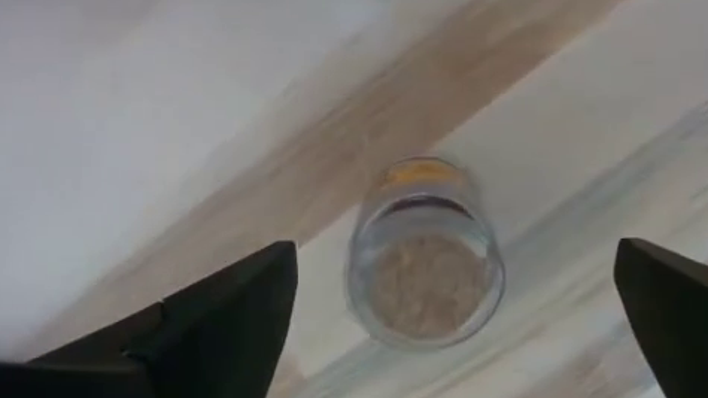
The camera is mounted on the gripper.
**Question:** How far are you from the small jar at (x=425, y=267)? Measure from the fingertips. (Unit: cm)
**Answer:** approx. 1.1 cm

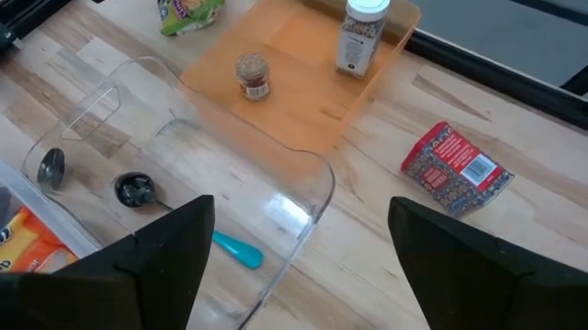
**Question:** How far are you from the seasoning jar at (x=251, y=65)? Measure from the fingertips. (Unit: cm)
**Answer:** approx. 30.7 cm

